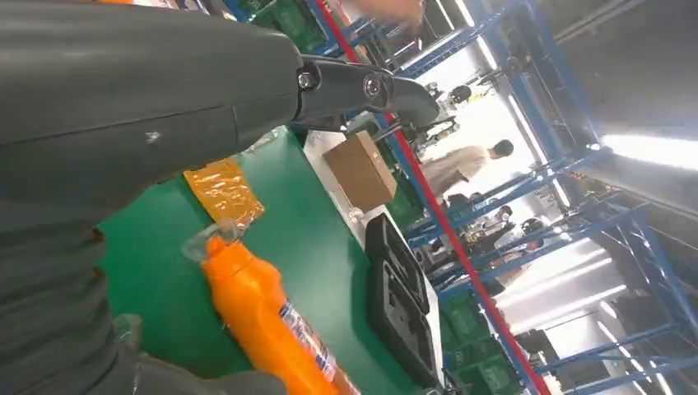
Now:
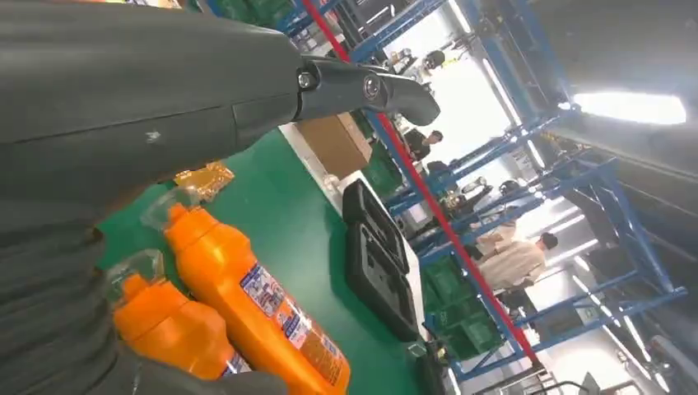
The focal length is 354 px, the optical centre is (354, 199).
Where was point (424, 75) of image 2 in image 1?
[449, 109]
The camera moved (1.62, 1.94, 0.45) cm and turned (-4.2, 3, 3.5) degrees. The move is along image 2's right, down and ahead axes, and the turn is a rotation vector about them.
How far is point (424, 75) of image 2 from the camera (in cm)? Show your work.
Same point in image 1: (449, 109)
Lens distortion: small
With the camera's turn undone = (449, 109) rotated by (4.2, -3, -3.5) degrees = (425, 77)
Shift in y = 77 - 75 = 2 px, too small to triangulate
Estimated depth: about 354.6 cm
